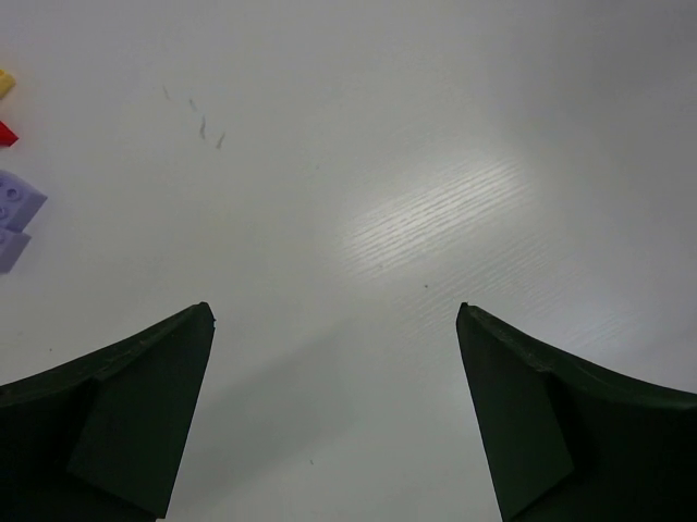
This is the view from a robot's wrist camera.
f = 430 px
With pixel (576, 387) set to zero depth, pixel (14, 249) sits at 23.5 centimetres.
Pixel (627, 69) has a depth from the camera of 36.9 centimetres.
Pixel (24, 81) has a depth from the camera of 32.4 centimetres.
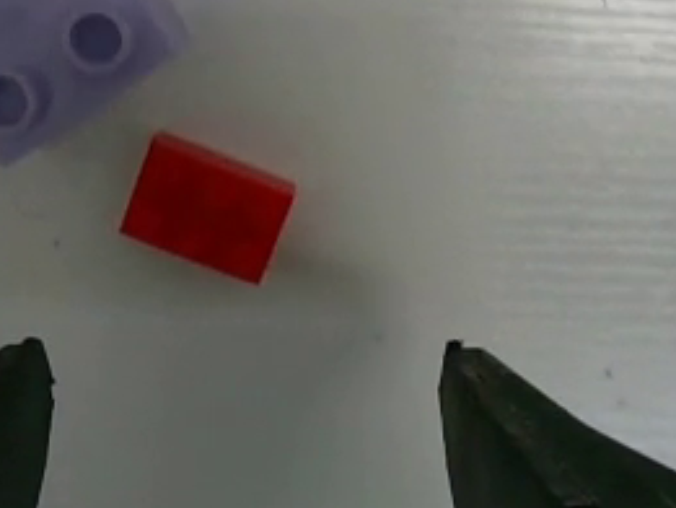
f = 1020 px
Pixel (641, 71) has a depth from the camera of 16.0 centimetres.
Pixel (534, 335) has a depth from the camera of 17.2 centimetres.
